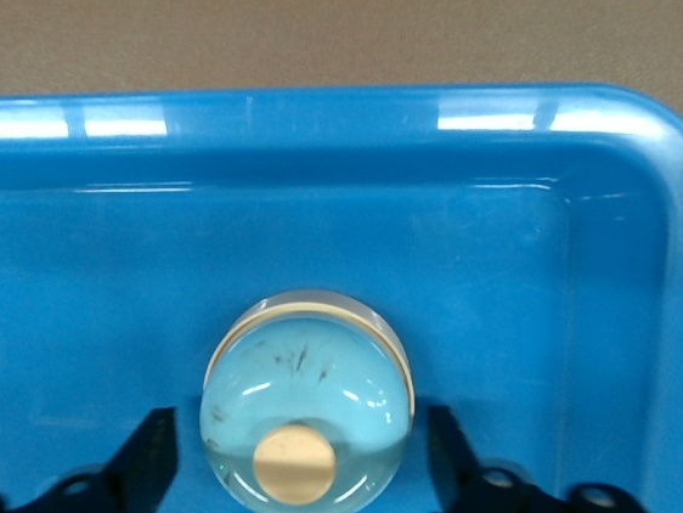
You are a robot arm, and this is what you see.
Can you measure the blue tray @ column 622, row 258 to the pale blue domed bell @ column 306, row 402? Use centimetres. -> about 9.1 cm
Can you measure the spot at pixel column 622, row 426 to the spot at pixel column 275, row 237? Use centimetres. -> about 11.2 cm
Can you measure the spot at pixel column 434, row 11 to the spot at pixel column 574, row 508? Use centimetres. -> about 13.0 cm
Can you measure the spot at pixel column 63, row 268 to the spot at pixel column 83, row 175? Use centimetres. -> about 3.4 cm
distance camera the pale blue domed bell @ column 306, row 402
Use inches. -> about 4.6 in
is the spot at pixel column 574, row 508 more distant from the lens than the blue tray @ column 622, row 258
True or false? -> false
